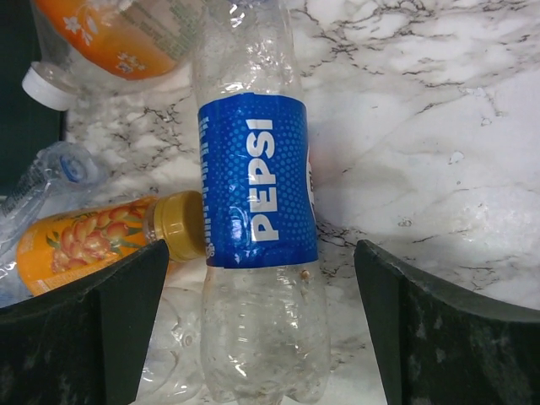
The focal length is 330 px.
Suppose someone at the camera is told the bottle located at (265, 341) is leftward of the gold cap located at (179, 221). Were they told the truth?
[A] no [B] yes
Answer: A
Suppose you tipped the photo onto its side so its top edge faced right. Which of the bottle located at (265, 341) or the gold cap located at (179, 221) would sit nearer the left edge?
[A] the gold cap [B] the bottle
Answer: B
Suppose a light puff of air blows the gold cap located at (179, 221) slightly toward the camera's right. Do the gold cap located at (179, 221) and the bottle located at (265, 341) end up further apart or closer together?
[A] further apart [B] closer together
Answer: B
